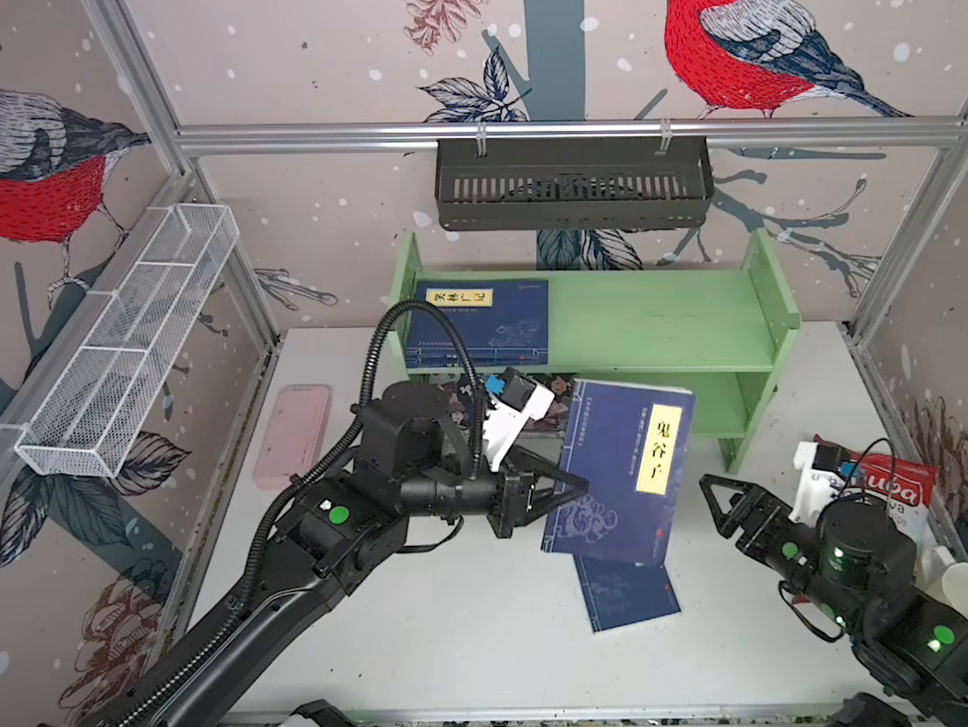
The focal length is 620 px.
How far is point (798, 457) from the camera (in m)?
0.666
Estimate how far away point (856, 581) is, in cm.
53.9
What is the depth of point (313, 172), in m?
1.015
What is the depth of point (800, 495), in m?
0.642
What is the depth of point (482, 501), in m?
0.568
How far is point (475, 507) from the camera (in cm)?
56.9
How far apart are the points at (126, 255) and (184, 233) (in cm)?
12.1
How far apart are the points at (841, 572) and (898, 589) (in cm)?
4.7
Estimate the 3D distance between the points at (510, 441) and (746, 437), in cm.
48.9
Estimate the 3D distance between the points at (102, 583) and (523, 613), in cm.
56.0
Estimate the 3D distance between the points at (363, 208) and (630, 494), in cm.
71.3
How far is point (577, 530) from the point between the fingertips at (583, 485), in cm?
4.7
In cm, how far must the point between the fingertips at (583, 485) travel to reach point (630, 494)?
4.9
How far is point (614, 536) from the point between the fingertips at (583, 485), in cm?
6.4
